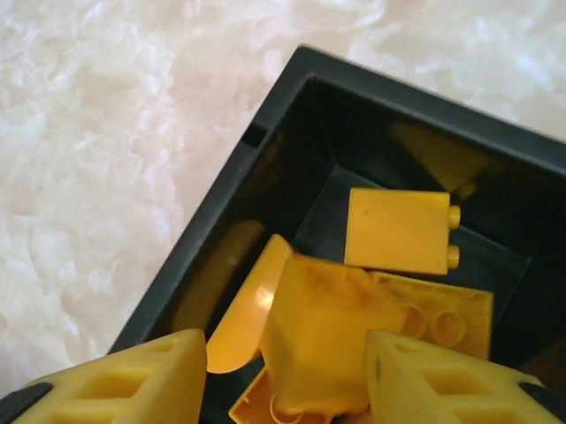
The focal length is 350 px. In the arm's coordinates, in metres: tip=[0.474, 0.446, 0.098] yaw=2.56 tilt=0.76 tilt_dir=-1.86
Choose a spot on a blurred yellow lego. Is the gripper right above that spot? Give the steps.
Blurred yellow lego: at (327, 328)
Where the gripper would land: (303, 340)
Error right in the picture ≈ 0.008 m
Error up in the picture ≈ 0.004 m
Picture right, in the arm's axes = (cos(yaw), sin(yaw)) = (cos(2.56), sin(2.56)) = (-0.836, 0.549)
Picture up, in the arm's axes = (-sin(yaw), cos(yaw)) = (-0.549, -0.836)
Move = error right × picture right + error up × picture up = 0.008 × (-0.836, 0.549) + 0.004 × (-0.549, -0.836) = (-0.009, 0.001) m
New position = tip + move = (0.474, 0.446) + (-0.009, 0.001) = (0.465, 0.447) m
Length of the move = √((-0.009)² + 0.001²) = 0.009 m
Lined up (within 0.02 m)? 0.009 < 0.02, so yes
